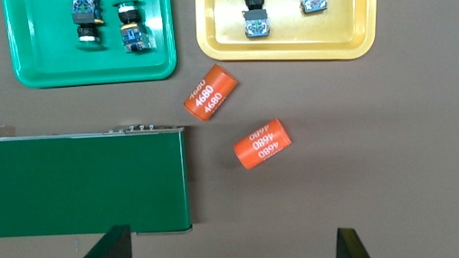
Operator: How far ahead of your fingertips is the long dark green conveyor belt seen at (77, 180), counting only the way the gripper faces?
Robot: Roughly 13 inches ahead of the tips.
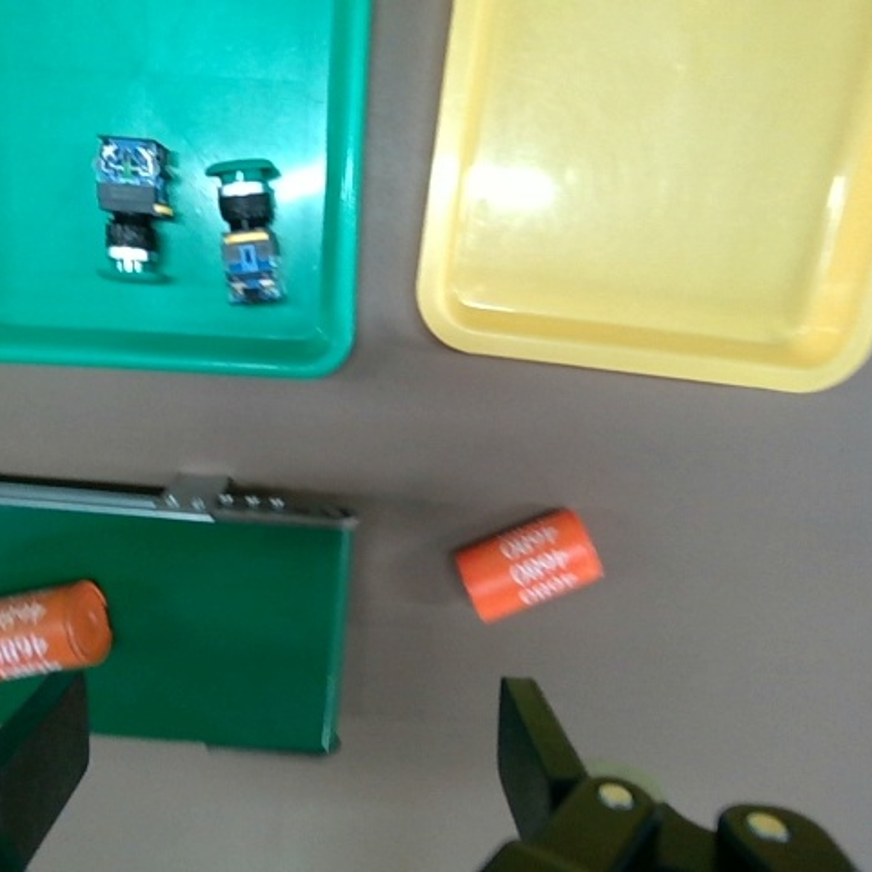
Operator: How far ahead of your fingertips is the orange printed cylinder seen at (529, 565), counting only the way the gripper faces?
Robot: Roughly 10 inches ahead of the tips.
